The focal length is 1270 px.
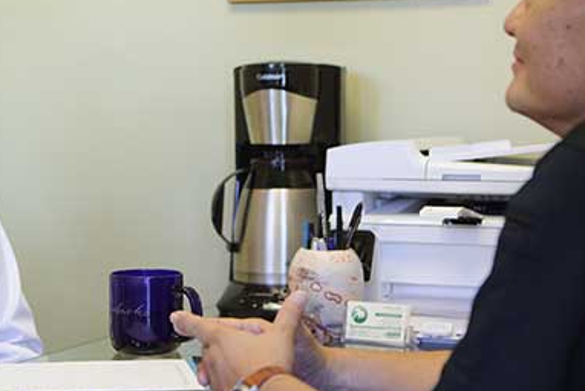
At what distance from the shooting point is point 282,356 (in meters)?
1.33

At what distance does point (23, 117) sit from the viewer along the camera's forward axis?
3.01 meters

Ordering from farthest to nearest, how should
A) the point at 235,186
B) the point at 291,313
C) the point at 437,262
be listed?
the point at 235,186, the point at 437,262, the point at 291,313

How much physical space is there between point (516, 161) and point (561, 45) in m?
1.15

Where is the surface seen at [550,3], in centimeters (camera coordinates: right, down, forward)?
(25, -19, 128)

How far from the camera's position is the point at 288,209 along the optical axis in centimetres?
256

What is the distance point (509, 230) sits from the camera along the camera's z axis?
1066 mm

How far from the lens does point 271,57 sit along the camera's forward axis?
111 inches

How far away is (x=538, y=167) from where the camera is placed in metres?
1.09

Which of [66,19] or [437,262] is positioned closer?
[437,262]

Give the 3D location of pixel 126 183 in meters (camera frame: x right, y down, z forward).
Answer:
(-0.39, -0.03, 2.95)

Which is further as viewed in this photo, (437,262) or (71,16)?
(71,16)

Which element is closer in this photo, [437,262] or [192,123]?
[437,262]

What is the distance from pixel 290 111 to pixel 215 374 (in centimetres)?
125

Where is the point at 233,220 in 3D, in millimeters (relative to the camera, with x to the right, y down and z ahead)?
(-126, 52, 2697)

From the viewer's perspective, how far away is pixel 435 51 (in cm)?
274

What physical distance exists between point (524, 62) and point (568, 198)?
1.09ft

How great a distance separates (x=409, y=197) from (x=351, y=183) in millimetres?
172

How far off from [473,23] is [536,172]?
1.69 metres

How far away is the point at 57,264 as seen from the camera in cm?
302

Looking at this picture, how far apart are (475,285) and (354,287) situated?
1.07 feet

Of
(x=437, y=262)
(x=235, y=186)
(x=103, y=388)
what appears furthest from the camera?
(x=235, y=186)

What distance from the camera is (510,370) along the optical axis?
1.02 metres
